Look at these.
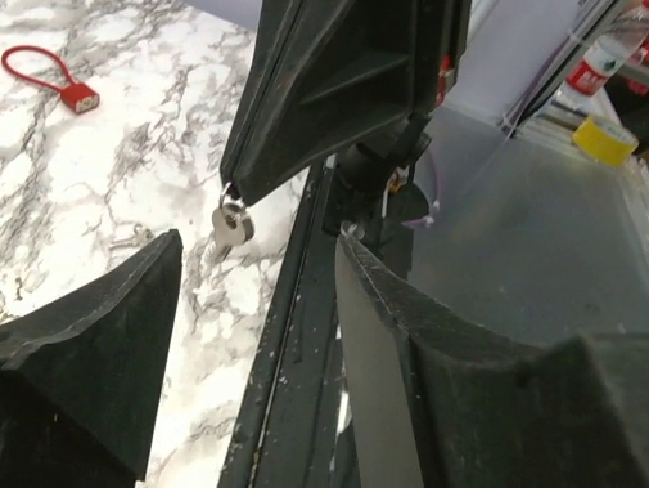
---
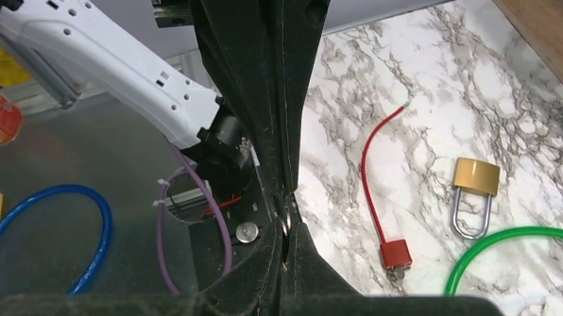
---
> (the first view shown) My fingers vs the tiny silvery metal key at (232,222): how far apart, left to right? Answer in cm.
left by 1.0
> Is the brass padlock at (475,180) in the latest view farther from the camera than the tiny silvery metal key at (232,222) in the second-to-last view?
Yes
